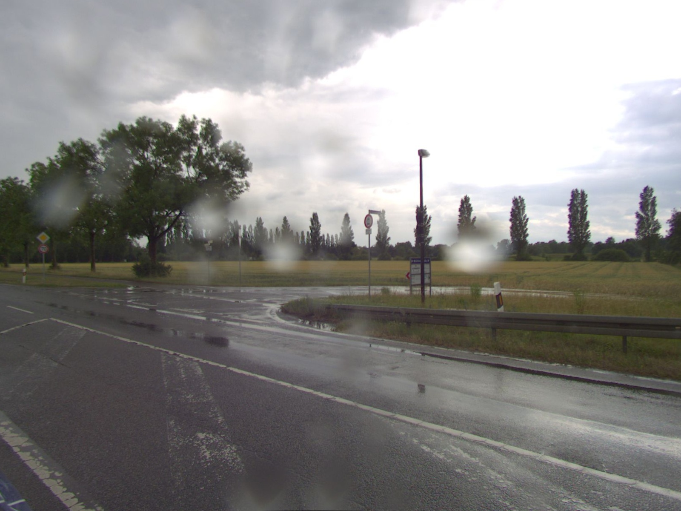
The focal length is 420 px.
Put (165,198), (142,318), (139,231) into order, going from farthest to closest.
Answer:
(139,231) → (165,198) → (142,318)

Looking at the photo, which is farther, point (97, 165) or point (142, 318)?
point (97, 165)

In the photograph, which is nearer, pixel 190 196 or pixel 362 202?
pixel 362 202

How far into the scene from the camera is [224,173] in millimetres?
33257

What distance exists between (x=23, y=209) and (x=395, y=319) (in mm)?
55435

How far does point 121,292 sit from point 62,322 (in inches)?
487

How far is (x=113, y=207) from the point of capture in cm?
3386

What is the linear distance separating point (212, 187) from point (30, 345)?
97.3 feet

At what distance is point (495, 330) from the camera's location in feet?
29.5

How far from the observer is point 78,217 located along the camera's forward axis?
126 ft

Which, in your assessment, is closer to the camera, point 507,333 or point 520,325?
point 520,325

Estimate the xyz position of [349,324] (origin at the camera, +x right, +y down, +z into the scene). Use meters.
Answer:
(0.20, 1.57, 9.93)

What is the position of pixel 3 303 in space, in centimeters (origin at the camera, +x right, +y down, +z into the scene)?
(-1230, 170, 1488)

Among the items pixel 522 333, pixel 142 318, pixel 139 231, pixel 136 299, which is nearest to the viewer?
pixel 522 333

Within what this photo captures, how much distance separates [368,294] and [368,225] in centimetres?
376

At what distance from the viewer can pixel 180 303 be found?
1559 cm

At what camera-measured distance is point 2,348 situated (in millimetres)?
7001

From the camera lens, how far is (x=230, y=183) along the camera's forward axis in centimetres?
3693

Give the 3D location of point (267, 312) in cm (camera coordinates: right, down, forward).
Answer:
(-226, 173, 1308)

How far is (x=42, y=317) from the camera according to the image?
11.0m

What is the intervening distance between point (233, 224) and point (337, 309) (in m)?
22.8

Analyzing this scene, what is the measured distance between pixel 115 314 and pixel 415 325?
28.5 feet

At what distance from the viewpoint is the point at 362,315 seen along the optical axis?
1060cm
